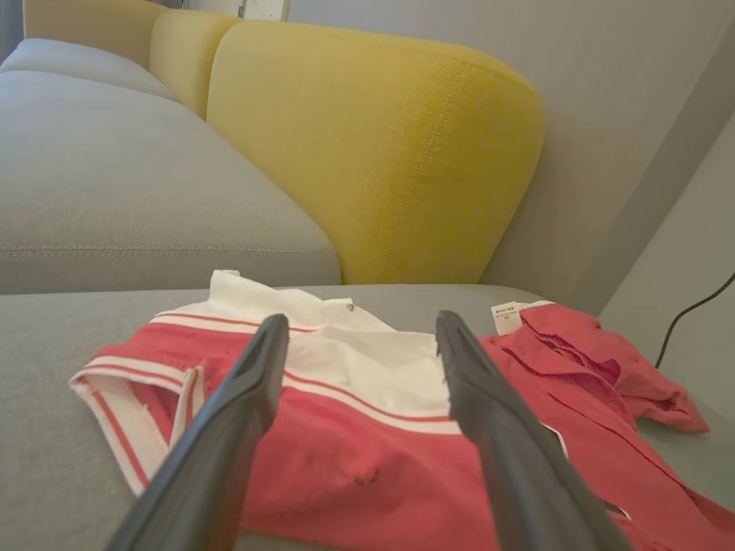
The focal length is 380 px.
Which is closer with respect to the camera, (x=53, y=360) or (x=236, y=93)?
(x=53, y=360)

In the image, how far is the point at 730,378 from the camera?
2.194ft

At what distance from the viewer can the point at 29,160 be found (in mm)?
465

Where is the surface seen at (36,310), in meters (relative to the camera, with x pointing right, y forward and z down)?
(-0.226, 0.243, 0.024)

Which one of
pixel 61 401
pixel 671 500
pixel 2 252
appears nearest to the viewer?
pixel 61 401

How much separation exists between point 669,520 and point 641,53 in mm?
665

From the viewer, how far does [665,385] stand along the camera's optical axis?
13.30 inches

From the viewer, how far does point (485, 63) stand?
0.563 m

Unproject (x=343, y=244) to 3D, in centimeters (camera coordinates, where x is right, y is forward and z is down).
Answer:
(-4.3, 67.2, -5.5)

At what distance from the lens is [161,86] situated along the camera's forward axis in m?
1.497

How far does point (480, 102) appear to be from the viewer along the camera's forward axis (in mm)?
549

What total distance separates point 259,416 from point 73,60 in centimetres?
187.1

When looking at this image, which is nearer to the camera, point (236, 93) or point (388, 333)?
point (388, 333)

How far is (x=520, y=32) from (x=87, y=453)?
91.3 centimetres

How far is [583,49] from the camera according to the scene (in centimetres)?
65.3

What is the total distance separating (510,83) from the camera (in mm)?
579

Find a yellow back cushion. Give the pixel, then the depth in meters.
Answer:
(375,154), 0.608 meters

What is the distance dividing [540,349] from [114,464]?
0.342m
